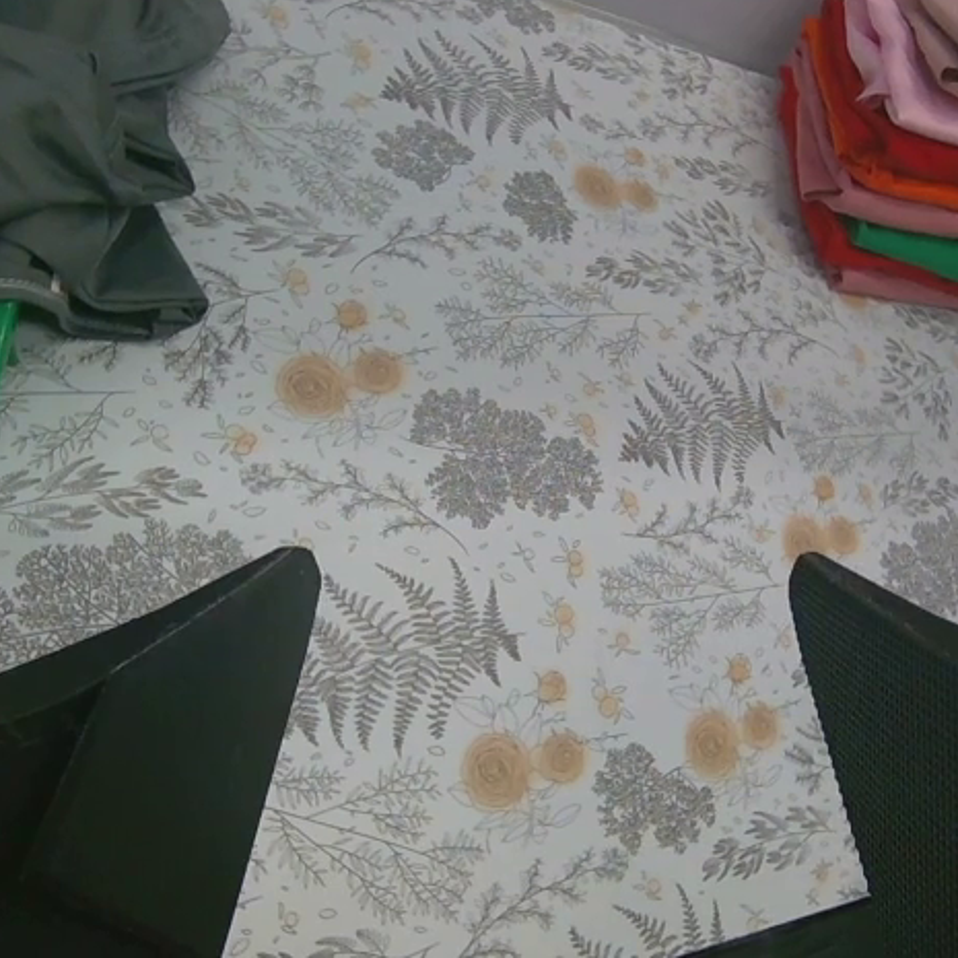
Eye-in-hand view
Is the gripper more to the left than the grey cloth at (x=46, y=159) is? no
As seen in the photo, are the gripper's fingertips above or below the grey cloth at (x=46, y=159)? The gripper's fingertips appear below the grey cloth at (x=46, y=159) in the photo.
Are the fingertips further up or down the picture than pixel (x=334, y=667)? The fingertips are further up in the picture.
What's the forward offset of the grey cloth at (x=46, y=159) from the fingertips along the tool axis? I'd say 9.8 inches.
